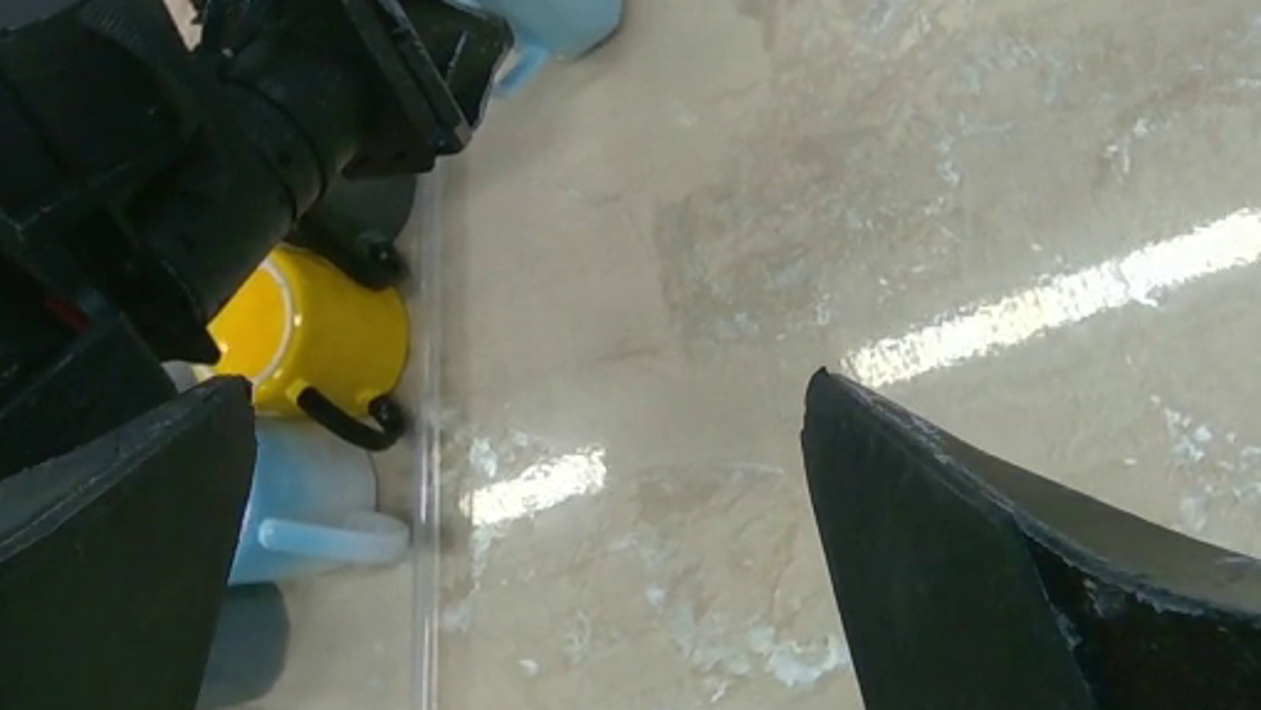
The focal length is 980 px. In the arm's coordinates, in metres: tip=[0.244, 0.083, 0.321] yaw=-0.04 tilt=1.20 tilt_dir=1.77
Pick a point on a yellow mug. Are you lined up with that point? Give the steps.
Yellow mug: at (305, 330)
Spot straight below the gripper: (911, 487)
Error right in the picture ≈ -0.257 m
Error up in the picture ≈ 0.077 m
Picture right, in the arm's axes = (cos(yaw), sin(yaw)) = (cos(-0.04), sin(-0.04)) = (0.999, -0.040)
Picture up, in the arm's axes = (-sin(yaw), cos(yaw)) = (0.040, 0.999)
Move = error right × picture right + error up × picture up = -0.257 × (0.999, -0.040) + 0.077 × (0.040, 0.999) = (-0.254, 0.087) m
Goal = tip + move = (0.244, 0.083) + (-0.254, 0.087) = (-0.010, 0.170) m
Length of the move = √((-0.254)² + 0.087²) = 0.268 m
Lined up (within 0.02 m)? 0.268 ≥ 0.02, so no
